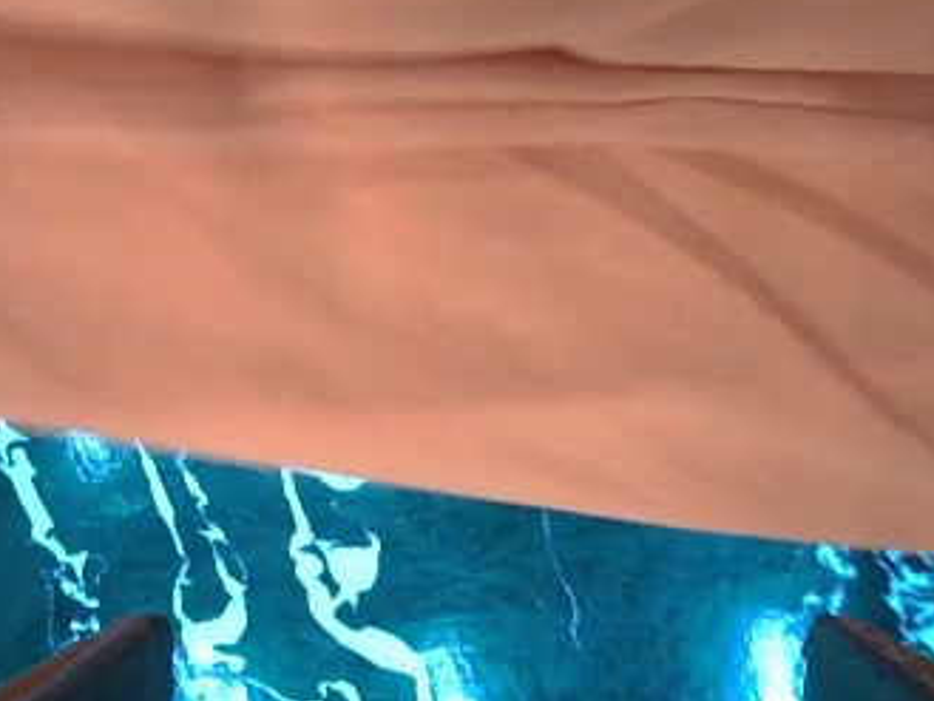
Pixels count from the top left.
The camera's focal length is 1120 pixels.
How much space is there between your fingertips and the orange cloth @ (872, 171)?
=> 11cm, roughly.
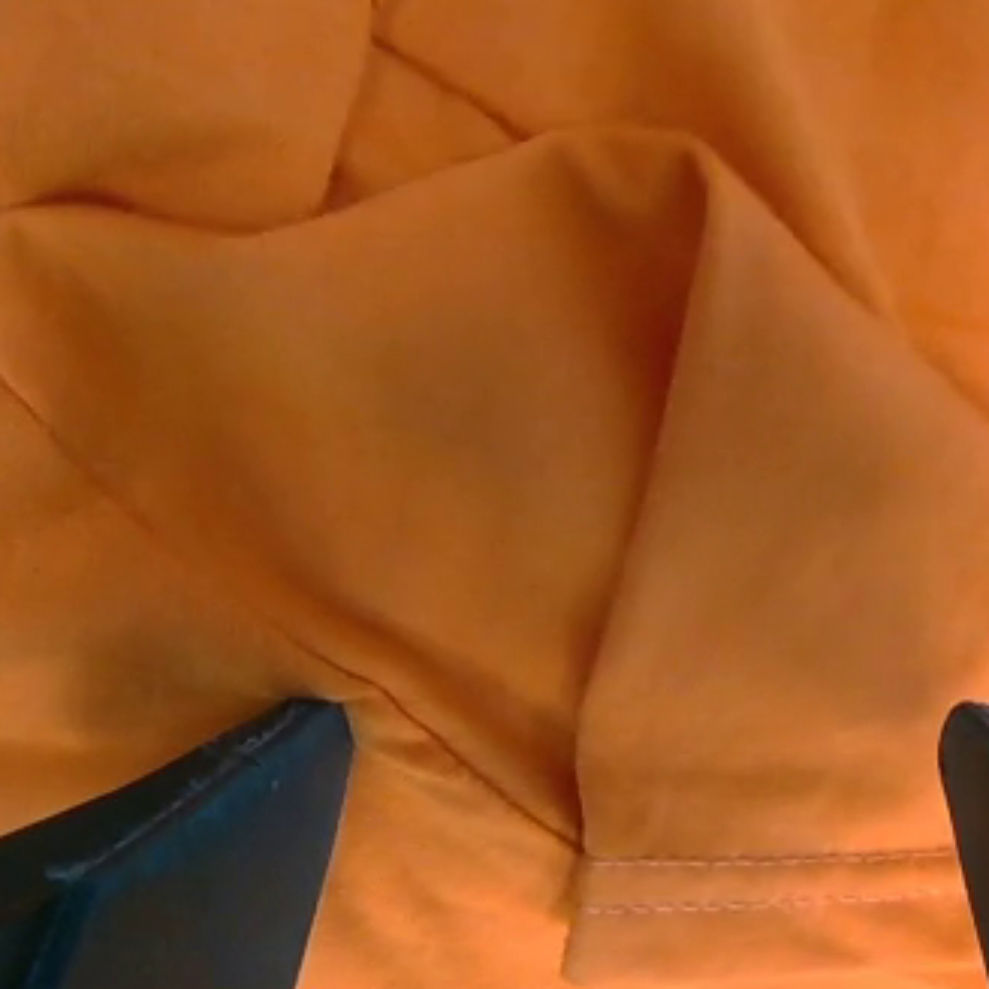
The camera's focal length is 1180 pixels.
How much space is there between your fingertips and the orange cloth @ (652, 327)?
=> 5cm, roughly.
